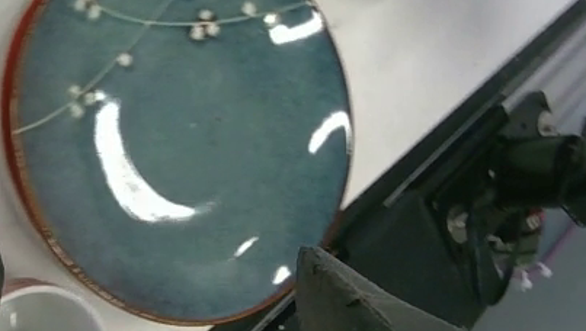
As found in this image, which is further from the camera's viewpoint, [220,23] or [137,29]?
[220,23]

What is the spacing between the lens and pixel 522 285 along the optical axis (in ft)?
2.050

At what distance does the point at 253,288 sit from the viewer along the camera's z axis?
0.351m

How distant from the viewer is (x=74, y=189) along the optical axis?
290 millimetres

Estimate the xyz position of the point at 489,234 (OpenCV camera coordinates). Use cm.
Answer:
(16.8, 6.1, 59.3)

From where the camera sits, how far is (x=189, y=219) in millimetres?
342

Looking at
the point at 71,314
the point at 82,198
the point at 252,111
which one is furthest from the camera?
the point at 252,111

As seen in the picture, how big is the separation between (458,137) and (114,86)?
1.147 feet

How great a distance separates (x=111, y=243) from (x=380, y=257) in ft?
0.840

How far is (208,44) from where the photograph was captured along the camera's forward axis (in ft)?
1.169

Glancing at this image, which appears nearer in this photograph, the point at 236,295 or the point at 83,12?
the point at 83,12

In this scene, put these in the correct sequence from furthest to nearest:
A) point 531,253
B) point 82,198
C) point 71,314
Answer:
1. point 531,253
2. point 82,198
3. point 71,314

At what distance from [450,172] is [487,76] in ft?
0.344

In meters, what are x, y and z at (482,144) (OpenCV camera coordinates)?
(0.159, -0.018, 0.588)

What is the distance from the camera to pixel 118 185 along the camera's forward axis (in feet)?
1.028

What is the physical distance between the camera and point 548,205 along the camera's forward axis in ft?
1.849

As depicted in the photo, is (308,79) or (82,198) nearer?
(82,198)

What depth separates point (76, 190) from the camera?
0.291 metres

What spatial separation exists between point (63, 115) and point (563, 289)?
0.563 metres

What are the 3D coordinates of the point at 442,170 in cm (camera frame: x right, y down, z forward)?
(12.1, 0.5, 55.8)

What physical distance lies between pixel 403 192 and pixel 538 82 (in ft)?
0.744

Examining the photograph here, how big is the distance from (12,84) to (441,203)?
382 millimetres

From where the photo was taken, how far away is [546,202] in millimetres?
560
